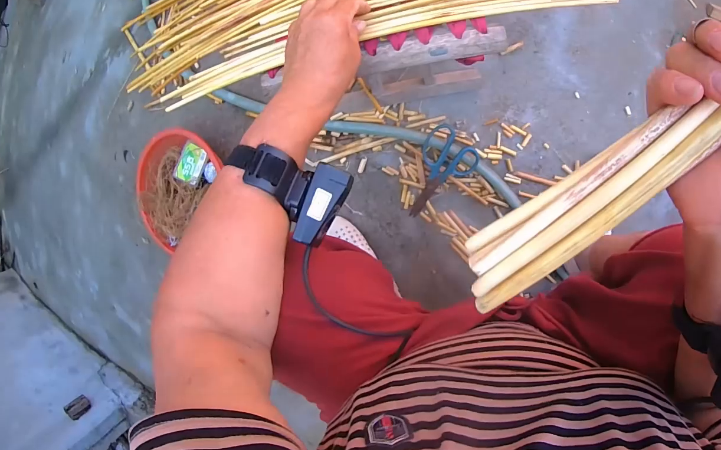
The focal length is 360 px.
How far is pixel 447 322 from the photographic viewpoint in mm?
393

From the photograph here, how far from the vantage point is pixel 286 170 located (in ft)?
0.944

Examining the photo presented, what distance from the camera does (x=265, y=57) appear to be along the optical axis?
0.396m

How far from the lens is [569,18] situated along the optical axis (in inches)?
20.87

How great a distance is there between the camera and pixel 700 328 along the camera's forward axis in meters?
0.138

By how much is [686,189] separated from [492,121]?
0.537 metres

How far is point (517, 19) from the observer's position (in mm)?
559

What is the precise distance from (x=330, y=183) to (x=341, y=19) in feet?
0.484

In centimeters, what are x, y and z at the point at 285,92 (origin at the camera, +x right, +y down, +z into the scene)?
(-6.9, -11.0, 29.6)

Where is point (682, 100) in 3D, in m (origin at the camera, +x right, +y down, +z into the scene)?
(0.128, -0.047, 0.097)

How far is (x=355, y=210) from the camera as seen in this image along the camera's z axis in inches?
27.96

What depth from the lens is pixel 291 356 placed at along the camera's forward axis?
0.352 m

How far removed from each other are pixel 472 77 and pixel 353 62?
352mm

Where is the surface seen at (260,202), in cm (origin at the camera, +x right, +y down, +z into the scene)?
(-7.7, -1.5, 27.1)

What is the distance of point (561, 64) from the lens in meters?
0.559

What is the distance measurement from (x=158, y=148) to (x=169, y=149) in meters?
0.026
